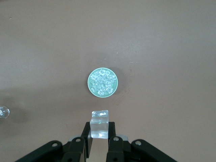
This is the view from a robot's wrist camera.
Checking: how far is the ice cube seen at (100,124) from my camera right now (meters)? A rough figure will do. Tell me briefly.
The ice cube seen at (100,124) appears at a camera distance of 0.14 meters.
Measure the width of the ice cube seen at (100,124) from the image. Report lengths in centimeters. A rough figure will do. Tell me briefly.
The breadth of the ice cube seen at (100,124) is about 2 centimeters.
